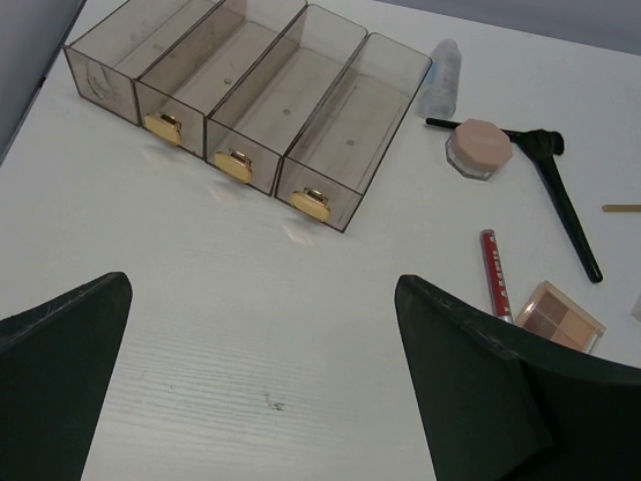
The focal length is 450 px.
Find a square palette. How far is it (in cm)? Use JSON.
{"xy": [552, 316], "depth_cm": 42.0}
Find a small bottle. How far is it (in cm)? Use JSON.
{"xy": [439, 95], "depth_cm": 53.1}
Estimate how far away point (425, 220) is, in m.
0.462
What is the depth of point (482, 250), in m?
0.452
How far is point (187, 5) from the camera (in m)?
0.575
